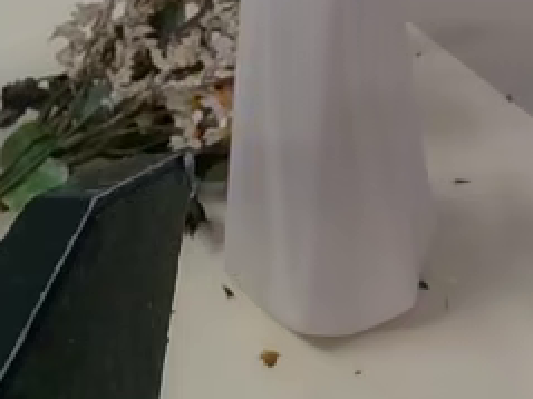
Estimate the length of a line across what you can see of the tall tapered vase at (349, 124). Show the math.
True span ~ 6.0 cm
Endpoints: (234, 119), (421, 128)
Span in the image = sqrt((421 - 234)**2 + (128 - 119)**2) = 187 px
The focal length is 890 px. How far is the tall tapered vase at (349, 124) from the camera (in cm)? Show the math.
Distance = focal length * true span / span in the image = 890 * 6.0 / 187 = 28.6 cm
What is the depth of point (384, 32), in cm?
26.1
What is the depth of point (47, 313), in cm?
6.3
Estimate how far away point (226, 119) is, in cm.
34.1
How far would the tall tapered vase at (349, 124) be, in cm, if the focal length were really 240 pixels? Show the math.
Distance = focal length * true span / span in the image = 240 * 6.0 / 187 = 7.7 cm
